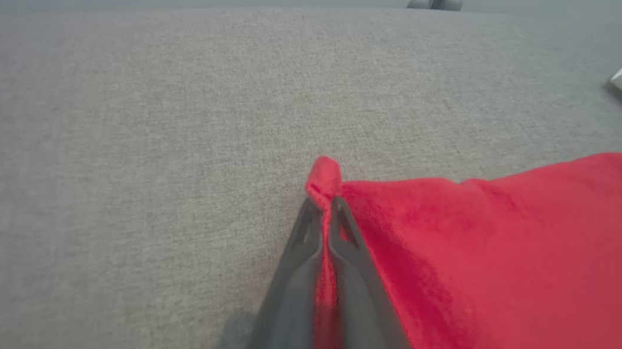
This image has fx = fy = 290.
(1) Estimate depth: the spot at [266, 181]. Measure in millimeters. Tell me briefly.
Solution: It's roughly 124 mm from the lens.
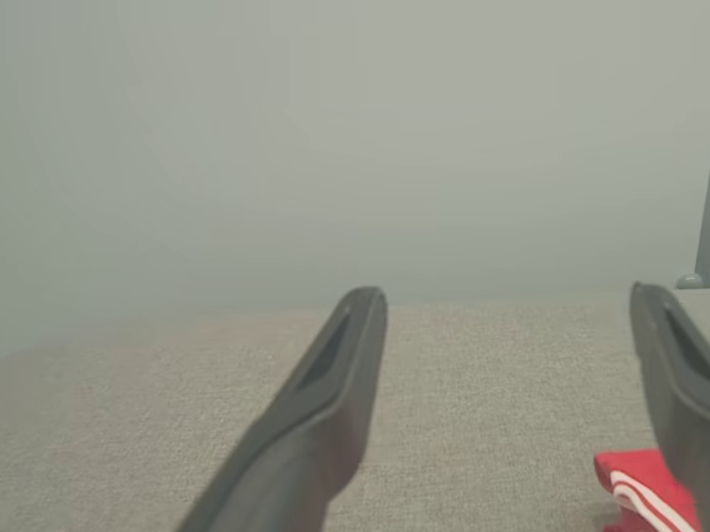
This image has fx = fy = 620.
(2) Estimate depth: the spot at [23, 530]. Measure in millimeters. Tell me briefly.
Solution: It's roughly 330 mm from the lens.
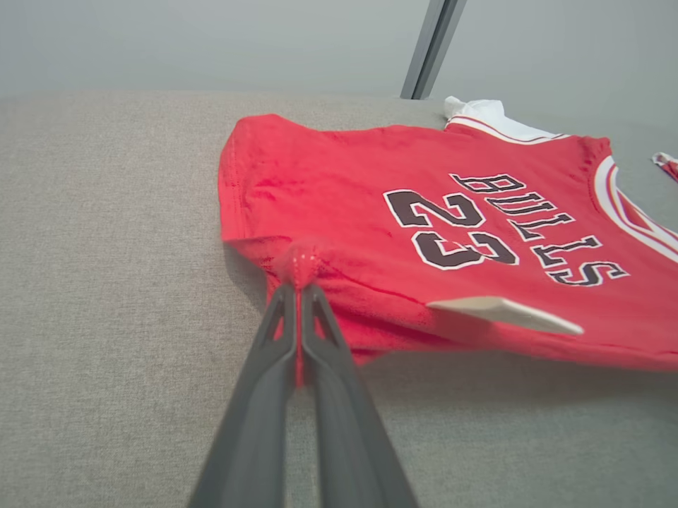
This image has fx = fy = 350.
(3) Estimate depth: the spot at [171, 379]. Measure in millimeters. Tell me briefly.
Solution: It's roughly 191 mm from the lens.
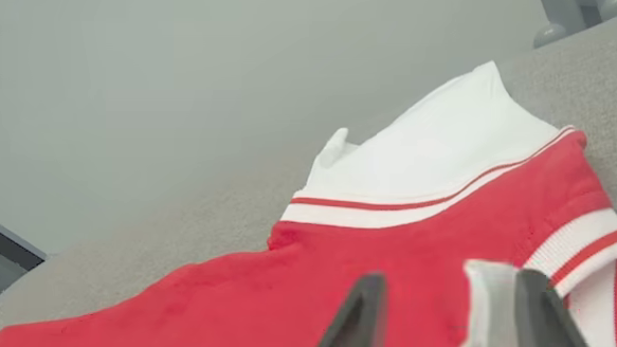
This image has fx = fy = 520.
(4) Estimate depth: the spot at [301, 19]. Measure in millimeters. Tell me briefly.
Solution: It's roughly 621 mm from the lens.
